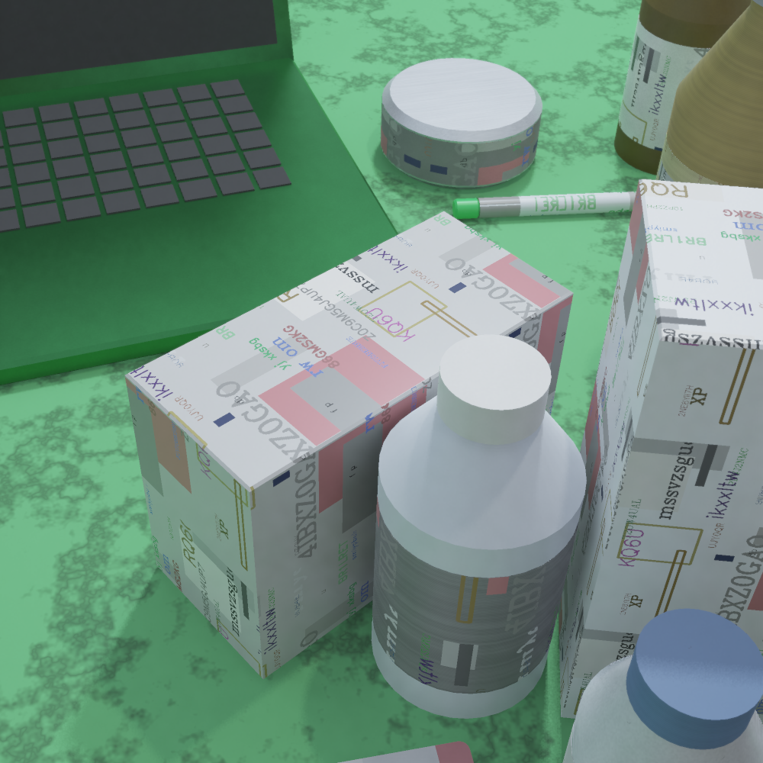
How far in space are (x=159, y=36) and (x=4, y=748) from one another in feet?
1.379

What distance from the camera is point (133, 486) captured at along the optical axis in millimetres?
437

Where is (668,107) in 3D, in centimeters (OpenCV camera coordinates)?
(14.7, -14.0, 58.2)

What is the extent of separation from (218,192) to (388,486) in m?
0.284

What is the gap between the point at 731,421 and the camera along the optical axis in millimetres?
273

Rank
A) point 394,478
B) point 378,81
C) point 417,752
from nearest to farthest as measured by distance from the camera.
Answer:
point 394,478 → point 417,752 → point 378,81

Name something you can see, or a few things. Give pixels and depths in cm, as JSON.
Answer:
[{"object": "can", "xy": [460, 123], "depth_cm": 57.5}, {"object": "bottle", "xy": [474, 533], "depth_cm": 30.8}]

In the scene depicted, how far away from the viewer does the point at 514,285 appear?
38.1cm

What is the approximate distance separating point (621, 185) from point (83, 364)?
29.7 cm

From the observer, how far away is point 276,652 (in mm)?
372

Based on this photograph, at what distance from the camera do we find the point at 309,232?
541 mm

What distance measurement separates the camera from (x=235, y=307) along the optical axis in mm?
498

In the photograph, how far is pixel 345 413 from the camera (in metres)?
0.334

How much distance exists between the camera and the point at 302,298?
373 mm

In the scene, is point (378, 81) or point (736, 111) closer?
point (736, 111)

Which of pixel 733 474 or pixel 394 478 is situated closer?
pixel 733 474

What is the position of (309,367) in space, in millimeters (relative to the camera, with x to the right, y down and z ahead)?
(-22, -4, 349)

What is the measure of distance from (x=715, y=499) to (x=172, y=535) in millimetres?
180
